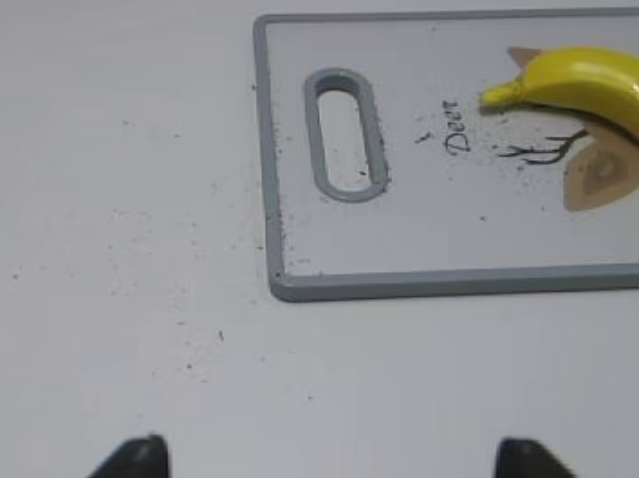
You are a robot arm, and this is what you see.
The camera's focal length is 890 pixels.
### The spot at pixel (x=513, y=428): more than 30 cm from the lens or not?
Yes

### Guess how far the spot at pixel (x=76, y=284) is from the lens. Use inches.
16.7 in

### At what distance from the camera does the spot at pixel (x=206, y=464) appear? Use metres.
0.363 m

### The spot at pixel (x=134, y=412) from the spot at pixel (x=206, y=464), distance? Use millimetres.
41 mm

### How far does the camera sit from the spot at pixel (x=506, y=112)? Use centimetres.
52.1 cm

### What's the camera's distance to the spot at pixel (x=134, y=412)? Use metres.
0.378 m

